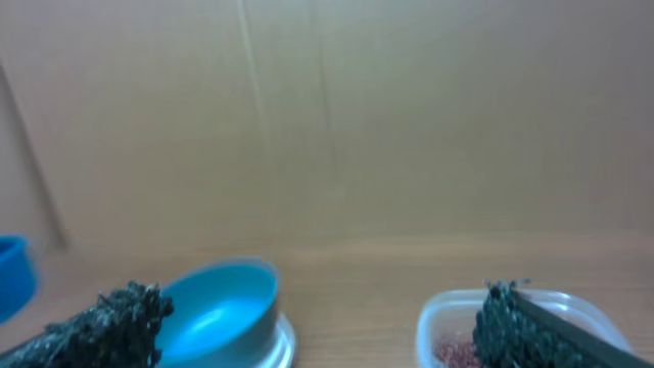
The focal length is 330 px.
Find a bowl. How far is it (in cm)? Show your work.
Location: (16, 274)
Opposite edges: (17, 236), (17, 311)
Apparent size = 311 − 236 = 75 px
Physical size ≈ 6.0 cm
Distance from the camera = focal length × physical size ÷ apparent size = 330 × 6.0 ÷ 75 = 26.4 cm
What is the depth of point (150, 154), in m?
0.760
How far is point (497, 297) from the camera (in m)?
0.089
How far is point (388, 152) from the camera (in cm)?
61.6
